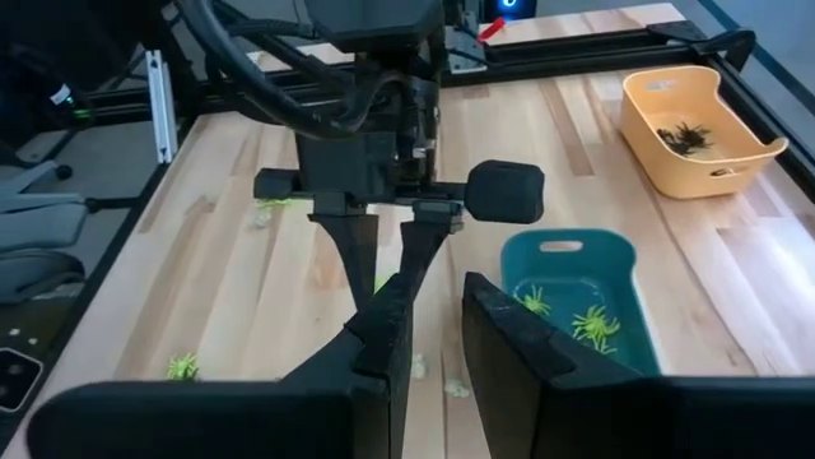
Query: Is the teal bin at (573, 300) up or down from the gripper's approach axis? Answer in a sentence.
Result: For pointing at the teal bin at (573, 300), the required vertical shift in gripper coordinates is down.
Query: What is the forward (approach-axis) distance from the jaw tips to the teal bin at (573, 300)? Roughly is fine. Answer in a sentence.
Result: Along the gripper's pointing direction, the teal bin at (573, 300) lies ahead of the fingertips by 21 cm.
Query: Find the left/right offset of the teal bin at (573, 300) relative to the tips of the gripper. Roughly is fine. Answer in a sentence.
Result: The horizontal offset in the image from the tool tip to the teal bin at (573, 300) is 13 cm right.
